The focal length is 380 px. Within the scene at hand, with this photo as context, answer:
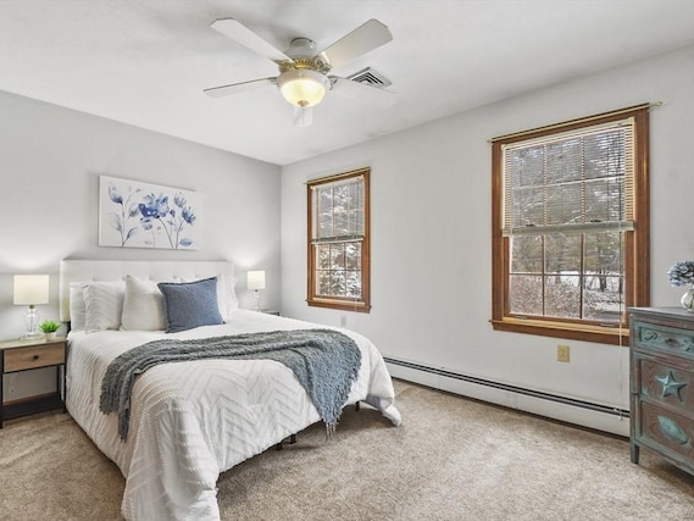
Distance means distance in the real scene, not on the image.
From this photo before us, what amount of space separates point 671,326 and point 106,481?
10.4 ft

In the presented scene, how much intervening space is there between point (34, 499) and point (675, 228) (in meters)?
3.95

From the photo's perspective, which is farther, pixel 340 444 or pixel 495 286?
pixel 495 286

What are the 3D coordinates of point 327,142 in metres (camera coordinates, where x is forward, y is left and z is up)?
(4.19, 0.22, 1.31)

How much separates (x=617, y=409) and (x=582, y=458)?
52 centimetres

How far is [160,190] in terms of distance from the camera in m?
3.78

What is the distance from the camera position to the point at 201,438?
170 centimetres

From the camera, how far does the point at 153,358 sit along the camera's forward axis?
6.66 feet

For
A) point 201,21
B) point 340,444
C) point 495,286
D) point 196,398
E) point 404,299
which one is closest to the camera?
point 196,398

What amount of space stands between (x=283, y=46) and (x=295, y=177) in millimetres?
2573

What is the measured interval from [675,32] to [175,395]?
3394mm

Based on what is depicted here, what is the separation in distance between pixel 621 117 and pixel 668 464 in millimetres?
2200

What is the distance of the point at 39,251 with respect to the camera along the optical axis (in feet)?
10.1

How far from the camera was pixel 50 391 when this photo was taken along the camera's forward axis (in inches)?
123

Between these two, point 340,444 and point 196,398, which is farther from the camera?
point 340,444

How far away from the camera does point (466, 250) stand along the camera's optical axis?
3375mm

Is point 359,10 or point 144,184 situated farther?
point 144,184

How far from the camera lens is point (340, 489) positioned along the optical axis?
6.48 feet

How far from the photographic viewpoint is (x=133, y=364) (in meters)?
2.01

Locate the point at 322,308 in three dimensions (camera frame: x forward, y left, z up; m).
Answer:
(4.58, 0.30, -0.58)

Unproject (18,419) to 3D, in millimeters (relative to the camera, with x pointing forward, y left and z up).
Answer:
(2724, 2446, -1181)

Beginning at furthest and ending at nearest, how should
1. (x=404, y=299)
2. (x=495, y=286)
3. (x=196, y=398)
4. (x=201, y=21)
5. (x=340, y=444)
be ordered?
(x=404, y=299), (x=495, y=286), (x=340, y=444), (x=201, y=21), (x=196, y=398)

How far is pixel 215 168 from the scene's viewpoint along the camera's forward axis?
4331 millimetres
